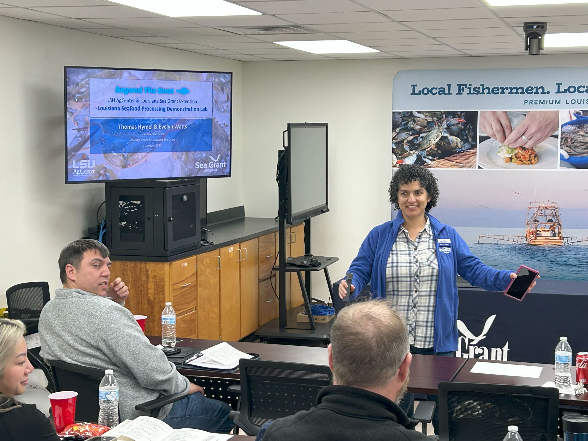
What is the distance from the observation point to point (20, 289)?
409 cm

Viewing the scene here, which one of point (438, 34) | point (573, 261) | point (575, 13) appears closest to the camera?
point (575, 13)

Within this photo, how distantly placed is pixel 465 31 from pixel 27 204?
3.24 m

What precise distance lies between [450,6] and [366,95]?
3.26 m

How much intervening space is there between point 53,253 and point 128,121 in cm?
105

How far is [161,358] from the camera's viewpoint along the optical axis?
9.71ft

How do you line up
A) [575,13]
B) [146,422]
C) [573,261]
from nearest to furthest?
[146,422] → [575,13] → [573,261]

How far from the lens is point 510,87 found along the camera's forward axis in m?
6.80

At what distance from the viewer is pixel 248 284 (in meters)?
6.20

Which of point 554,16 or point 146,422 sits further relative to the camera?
point 554,16

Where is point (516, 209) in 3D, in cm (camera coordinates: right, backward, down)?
(219, -687, -11)

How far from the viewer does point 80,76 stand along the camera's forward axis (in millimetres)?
4535

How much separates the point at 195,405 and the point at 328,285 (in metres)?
4.03

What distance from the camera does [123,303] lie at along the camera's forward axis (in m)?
3.77

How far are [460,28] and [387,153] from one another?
2.44 m

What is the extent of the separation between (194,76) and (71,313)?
9.35 ft

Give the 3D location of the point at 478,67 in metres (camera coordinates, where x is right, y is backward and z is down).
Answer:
(1.81, -6.87, -1.50)

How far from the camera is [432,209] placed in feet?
23.3

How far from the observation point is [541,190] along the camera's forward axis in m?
6.78

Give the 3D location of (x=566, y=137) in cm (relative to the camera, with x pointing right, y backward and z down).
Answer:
(261, -670, -79)

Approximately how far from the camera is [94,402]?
2.97 meters

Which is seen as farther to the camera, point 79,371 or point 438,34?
point 438,34

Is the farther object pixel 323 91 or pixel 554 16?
pixel 323 91
